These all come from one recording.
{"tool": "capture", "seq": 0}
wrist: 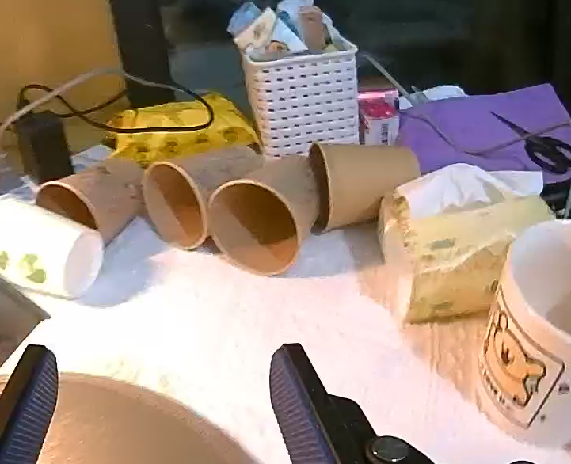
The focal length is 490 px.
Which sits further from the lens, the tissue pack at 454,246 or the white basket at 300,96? Looking at the white basket at 300,96 and the tissue pack at 454,246, the one further back is the white basket.
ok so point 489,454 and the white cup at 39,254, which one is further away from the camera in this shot From the camera's viewpoint, the farther of point 489,454 and the white cup at 39,254 is the white cup at 39,254.
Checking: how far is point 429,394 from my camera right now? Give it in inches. The distance from the camera to point 429,394 is 10.3 inches.
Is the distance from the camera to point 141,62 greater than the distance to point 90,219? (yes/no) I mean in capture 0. yes
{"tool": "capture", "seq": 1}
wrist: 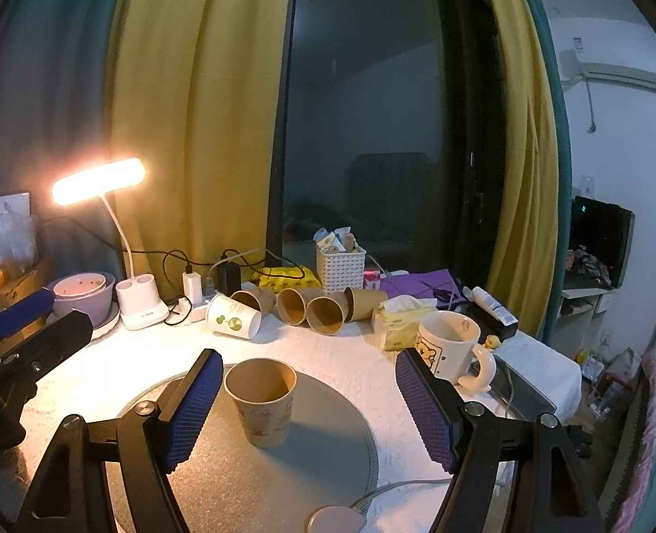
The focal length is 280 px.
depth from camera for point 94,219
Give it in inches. Point 94,219 has a depth from the camera of 16.6 inches.
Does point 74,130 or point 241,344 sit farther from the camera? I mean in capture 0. Of point 74,130 and point 241,344, the more distant from the viewpoint is point 74,130.
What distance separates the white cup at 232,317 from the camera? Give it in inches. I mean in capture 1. The white cup at 232,317 lies at roughly 17.8 inches from the camera.
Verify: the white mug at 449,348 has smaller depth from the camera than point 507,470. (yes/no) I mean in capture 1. no
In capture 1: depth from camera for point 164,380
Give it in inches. Point 164,380 appears at a camera distance of 13.1 inches.
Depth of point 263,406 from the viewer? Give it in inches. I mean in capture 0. Point 263,406 has a depth from the camera of 10.3 inches.
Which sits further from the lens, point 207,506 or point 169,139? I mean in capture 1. Between point 207,506 and point 169,139, the one that lies farther from the camera is point 169,139.
